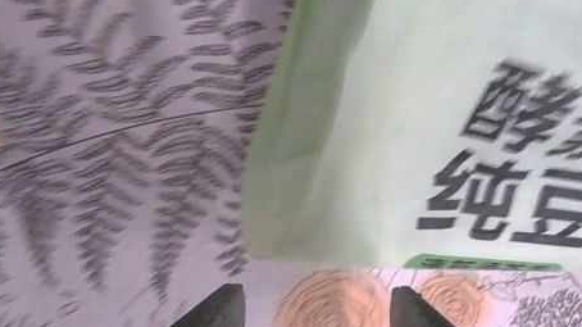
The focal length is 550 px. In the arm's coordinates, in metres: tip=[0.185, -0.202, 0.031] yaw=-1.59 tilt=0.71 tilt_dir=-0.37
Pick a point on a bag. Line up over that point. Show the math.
Bag: at (555, 33)
Going straight down, the gripper lands at: (296, 270)
Gap right in the image ≈ 0.059 m
Gap up in the image ≈ 0.069 m
Image right, in the arm's axes = (cos(yaw), sin(yaw)) = (cos(-1.59), sin(-1.59)) = (-0.019, -1.000)
Image up, in the arm's axes = (-sin(yaw), cos(yaw)) = (1.000, -0.019)
Move = gap right * image right + gap up * image up = 0.059 * (-0.019, -1.000) + 0.069 * (1.000, -0.019) = (0.068, -0.060) m
Target = tip + move = (0.185, -0.202) + (0.068, -0.060) = (0.253, -0.262) m
Length of the move = sqrt(0.068^2 + (-0.060)^2) = 0.091 m
Lined up to begin with (within 0.02 m)? 0.091 >= 0.02, so no
